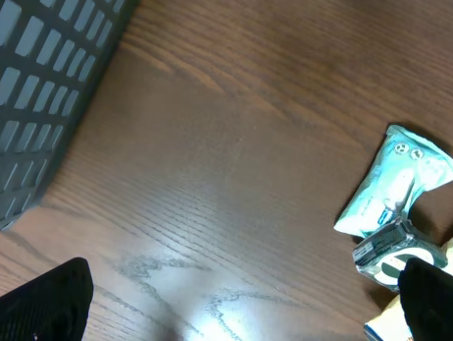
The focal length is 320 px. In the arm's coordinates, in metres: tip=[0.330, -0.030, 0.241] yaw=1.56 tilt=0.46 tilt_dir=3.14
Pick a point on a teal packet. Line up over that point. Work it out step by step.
Teal packet: pixel (413, 168)
Going straight down, the gripper lands at: (241, 197)
Gap right in the image ≈ 0.169 m
Gap up in the image ≈ 0.034 m
Image right, in the arm's axes = (cos(yaw), sin(yaw)) = (cos(1.56), sin(1.56)) = (0.011, 1.000)
Image up, in the arm's axes = (-sin(yaw), cos(yaw)) = (-1.000, 0.011)
Move = gap right · image right + gap up · image up = 0.169 · (0.011, 1.000) + 0.034 · (-1.000, 0.011) = (-0.032, 0.169) m
Target = tip + move = (0.330, -0.030) + (-0.032, 0.169) = (0.298, 0.139) m
Distance to move = √((-0.032)² + 0.169²) = 0.172 m
Lined up before moving (within 0.02 m)? 0.172 ≥ 0.02, so no
